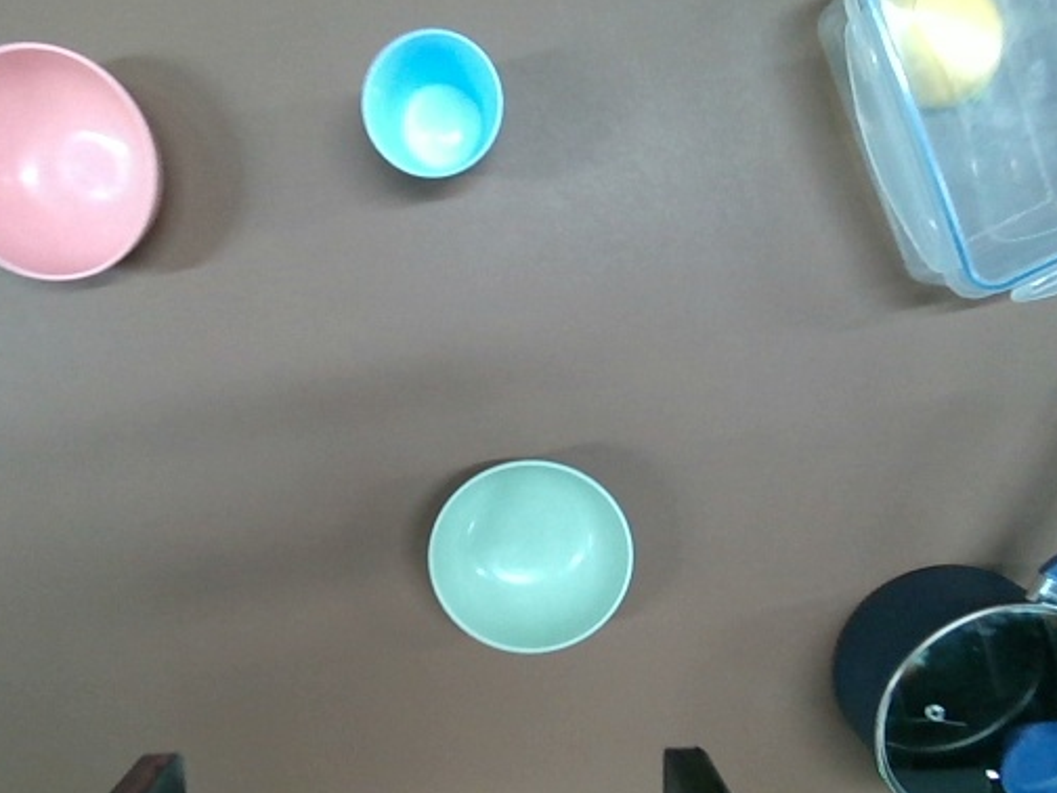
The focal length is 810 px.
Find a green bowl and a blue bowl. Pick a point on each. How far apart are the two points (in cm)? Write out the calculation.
Green bowl: at (529, 544), depth ≈ 58.5 cm
Blue bowl: at (430, 99), depth ≈ 50.8 cm
Gap in the image plane ≈ 29.4 cm
Depth gap = 58.5 - 50.8 = 7.7 cm
Straight-line distance = sqrt(gap in the image plane^2 + depth gap^2) = sqrt(29.4^2 + 7.7^2) = 30.4 cm
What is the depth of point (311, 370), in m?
0.56
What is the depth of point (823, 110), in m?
0.51
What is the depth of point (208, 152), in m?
0.53
